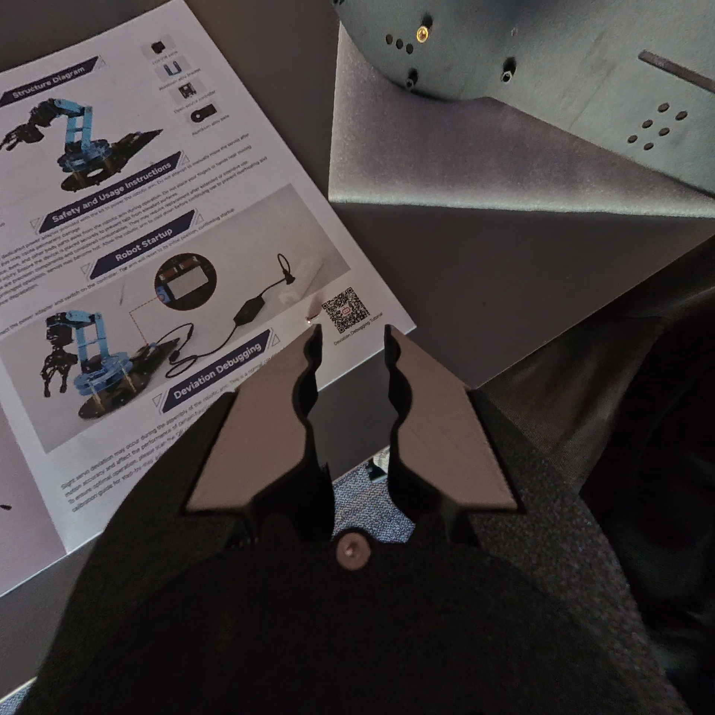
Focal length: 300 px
Prompt: Estimate depth: the spot at pixel 208,19. In centimeters, please.
Response: 20.7 centimetres

Prompt: Compute the depth of the spot at pixel 179,344 in camera coordinates. In centimeters, please.
Response: 16.7 centimetres

Prompt: Work out how far the spot at pixel 66,517 is from the spot at pixel 208,19. In centimeters, please.
Response: 32.1 centimetres

Prompt: Give me the range from the camera to the spot at pixel 270,382. In centimeters, please.
Response: 9.6 centimetres

Prompt: please estimate depth for the spot at pixel 4,265
In centimeters, please.
Response: 17.2 centimetres

